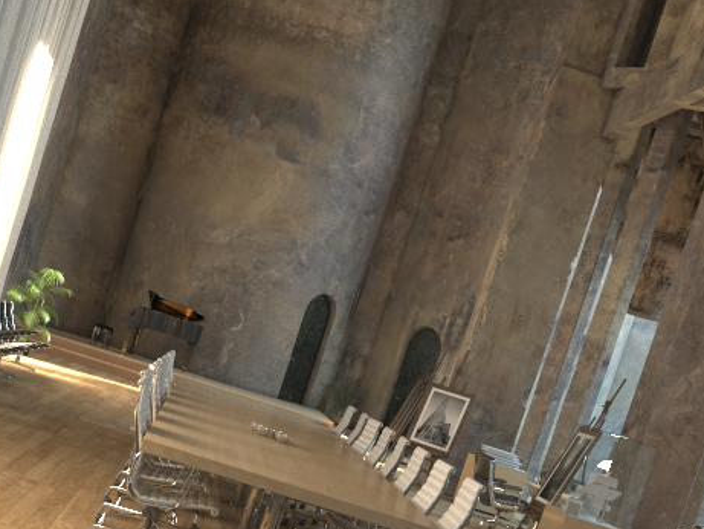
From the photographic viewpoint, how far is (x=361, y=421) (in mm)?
12741

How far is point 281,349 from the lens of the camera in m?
26.6

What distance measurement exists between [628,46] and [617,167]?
6.22ft

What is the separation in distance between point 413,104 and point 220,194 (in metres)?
4.51

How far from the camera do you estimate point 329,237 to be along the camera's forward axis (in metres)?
26.9

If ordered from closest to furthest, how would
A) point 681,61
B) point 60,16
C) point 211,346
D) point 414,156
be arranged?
point 681,61
point 60,16
point 211,346
point 414,156

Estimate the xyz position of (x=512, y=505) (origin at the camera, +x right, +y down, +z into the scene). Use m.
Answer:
(1.91, 2.86, 15.99)

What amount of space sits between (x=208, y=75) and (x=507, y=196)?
6349 mm

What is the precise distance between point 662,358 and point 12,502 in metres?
7.55

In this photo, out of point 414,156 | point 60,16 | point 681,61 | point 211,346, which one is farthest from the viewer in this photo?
point 414,156

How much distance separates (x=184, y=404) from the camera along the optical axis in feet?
33.0

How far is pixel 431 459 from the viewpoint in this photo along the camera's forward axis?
18154 mm

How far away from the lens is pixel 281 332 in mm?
26539

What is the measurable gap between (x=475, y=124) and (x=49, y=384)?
43.1 feet

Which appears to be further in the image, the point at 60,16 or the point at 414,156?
the point at 414,156

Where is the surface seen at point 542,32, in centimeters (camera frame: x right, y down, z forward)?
(367, -443, 2750)

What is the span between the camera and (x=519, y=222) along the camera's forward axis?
20283 millimetres

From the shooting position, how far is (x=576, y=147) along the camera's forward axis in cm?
2041

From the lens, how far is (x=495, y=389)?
20.1 m

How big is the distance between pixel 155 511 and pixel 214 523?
104 inches

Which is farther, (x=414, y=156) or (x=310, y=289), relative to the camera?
(x=414, y=156)

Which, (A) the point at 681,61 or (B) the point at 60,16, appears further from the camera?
(B) the point at 60,16

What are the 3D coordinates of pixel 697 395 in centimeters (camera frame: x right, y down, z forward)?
(332, 128, 1329)
